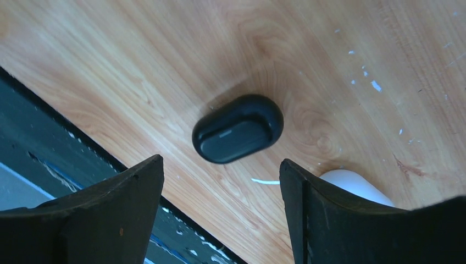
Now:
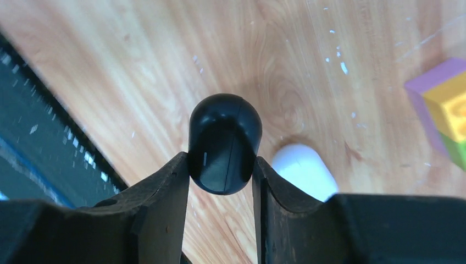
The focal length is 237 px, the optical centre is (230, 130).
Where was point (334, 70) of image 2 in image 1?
[364, 91]
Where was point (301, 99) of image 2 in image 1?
[332, 126]
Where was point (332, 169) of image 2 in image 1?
[386, 187]
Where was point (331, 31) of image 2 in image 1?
[350, 52]
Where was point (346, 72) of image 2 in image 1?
[380, 90]
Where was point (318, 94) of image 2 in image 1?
[351, 118]
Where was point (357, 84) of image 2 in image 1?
[398, 99]
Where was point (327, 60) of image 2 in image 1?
[352, 82]
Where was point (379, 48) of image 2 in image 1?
[419, 56]
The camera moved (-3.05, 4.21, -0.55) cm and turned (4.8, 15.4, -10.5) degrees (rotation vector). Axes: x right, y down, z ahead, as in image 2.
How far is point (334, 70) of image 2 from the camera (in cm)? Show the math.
Match in image 1: (364, 91)
Lens distortion: small
With the camera's turn undone = (364, 91) rotated by (-4.8, -15.4, 10.5) degrees = (292, 131)
Shift in y = 131 - 70 = 61 px
Pixels from centre = 131 - 130 = 1 px
Depth = (focal length * move down - pixels from centre * move ahead) / shift = (237 * 4.21 - 1 * (-0.55)) / 61 = (997.77 - (-0.55)) / 61 = 998.32 / 61 = 16.4 cm
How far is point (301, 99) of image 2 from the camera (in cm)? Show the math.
Match in image 1: (332, 126)
Lens distortion: small
With the camera's turn undone = (332, 126) rotated by (-4.8, -15.4, 10.5) degrees = (261, 157)
Shift in y = 157 - 99 = 58 px
Pixels from centre = 157 - 130 = 27 px
Depth = (focal length * move down - pixels from centre * move ahead) / shift = (237 * 4.21 - 27 * (-0.55)) / 58 = (997.77 - (-14.85)) / 58 = 1012.62 / 58 = 17.5 cm
